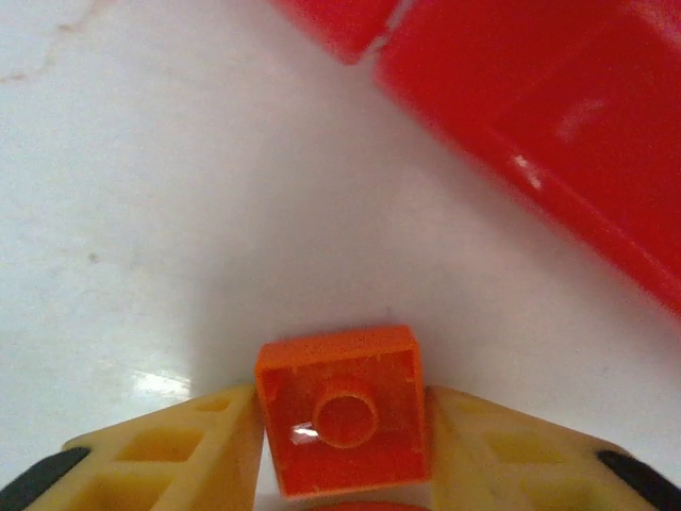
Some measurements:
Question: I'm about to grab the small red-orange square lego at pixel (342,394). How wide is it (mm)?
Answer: 32 mm

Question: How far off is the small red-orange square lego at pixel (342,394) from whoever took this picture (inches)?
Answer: 3.2 in

